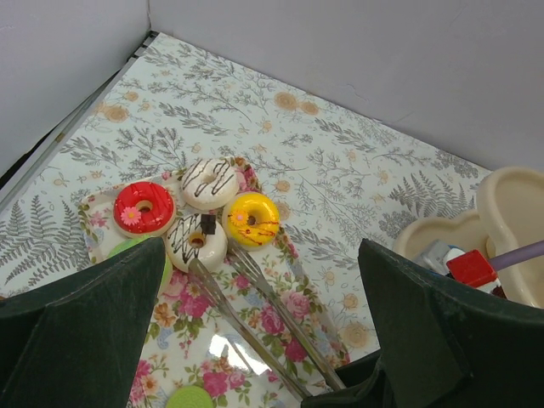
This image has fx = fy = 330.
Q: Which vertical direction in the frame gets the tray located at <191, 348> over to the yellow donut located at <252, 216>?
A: Up.
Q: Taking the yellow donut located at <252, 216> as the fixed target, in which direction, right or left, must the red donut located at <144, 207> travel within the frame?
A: Right.
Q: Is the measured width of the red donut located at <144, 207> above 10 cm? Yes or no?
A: No.
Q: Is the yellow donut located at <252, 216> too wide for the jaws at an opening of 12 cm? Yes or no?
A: No.
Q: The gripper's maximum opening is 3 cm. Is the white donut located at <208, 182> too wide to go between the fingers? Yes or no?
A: Yes.
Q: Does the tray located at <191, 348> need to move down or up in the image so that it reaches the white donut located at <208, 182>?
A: Up.
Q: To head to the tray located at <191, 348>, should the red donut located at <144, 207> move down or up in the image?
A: Down.
